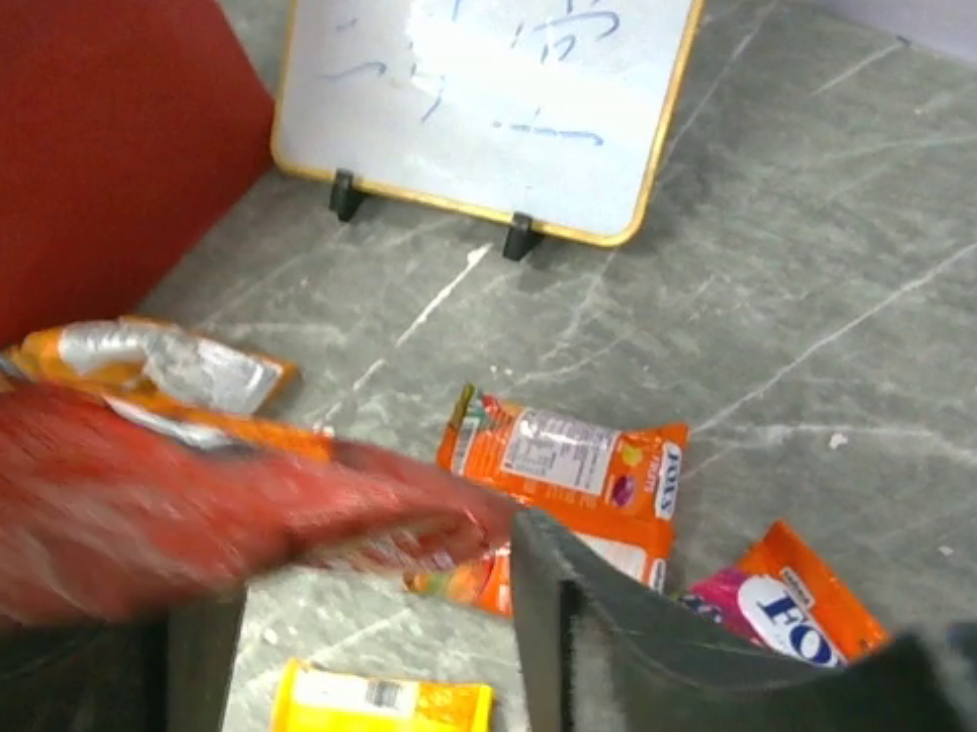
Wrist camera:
<question>how far till the fingertips are even with the orange pack @ (607, 480)
Roughly is fine.</question>
<answer>17 cm</answer>
<question>Must the jaws be moved left so they line up with the orange pack @ (607, 480)? Reply YES or NO.</question>
<answer>NO</answer>
<question>Does the red-orange packet @ (783, 599) appear on the left or right relative to the tool tip?</question>
<answer>Right</answer>
<question>How far should I advance the hand so its fingertips are level with the red-orange packet @ (783, 599)? Roughly is fine.</question>
<answer>11 cm</answer>
